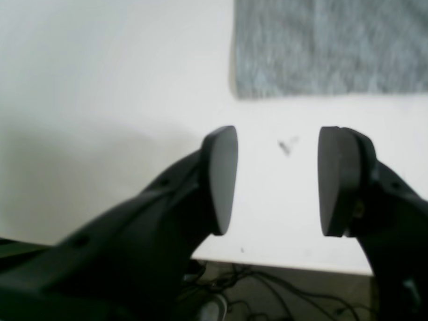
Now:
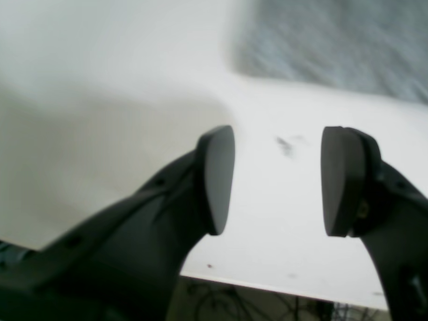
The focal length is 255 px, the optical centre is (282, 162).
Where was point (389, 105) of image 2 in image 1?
[360, 101]
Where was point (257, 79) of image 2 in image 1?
[256, 101]
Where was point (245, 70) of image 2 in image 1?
[247, 97]
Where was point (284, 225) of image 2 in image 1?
[291, 209]
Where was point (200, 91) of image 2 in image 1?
[217, 118]
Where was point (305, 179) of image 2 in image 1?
[302, 170]
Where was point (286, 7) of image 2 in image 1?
[270, 46]
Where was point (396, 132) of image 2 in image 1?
[370, 121]
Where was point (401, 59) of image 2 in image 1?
[363, 64]
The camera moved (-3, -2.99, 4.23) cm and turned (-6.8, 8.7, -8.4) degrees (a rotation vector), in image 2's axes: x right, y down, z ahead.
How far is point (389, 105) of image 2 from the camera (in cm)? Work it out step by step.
Match in image 1: (360, 101)
Lens distortion: small
Without the rotation = (360, 101) rotated by (6.8, -8.7, 8.4) degrees = (331, 80)
Shift in x = 331 - 389 = -58 px
Pixels from centre = 331 - 282 = 49 px
Depth = (focal length * move right - pixels from centre * move ahead) / shift = (255 * (-3) - 49 * 4.23) / (-58) = (-765 - 207.27) / (-58) = -972.27 / (-58) = 16.8 cm
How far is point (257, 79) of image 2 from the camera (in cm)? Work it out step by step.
Match in image 1: (256, 101)
Lens distortion: small
Without the rotation = (256, 101) rotated by (6.8, -8.7, 8.4) degrees = (227, 60)
Shift in x = 227 - 257 = -30 px
Pixels from centre = 227 - 282 = -55 px
Depth = (focal length * move right - pixels from centre * move ahead) / shift = (255 * (-3) - (-55) * 4.23) / (-30) = (-765 - (-232.65)) / (-30) = -532.35 / (-30) = 17.7 cm
